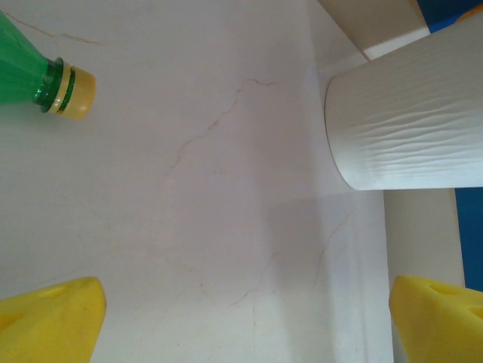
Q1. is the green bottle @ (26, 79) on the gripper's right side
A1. No.

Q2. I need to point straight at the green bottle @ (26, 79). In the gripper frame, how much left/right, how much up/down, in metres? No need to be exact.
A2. 0.11 metres to the left; 0.05 metres up.

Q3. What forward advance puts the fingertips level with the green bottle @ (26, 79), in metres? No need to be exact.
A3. 0.08 metres.

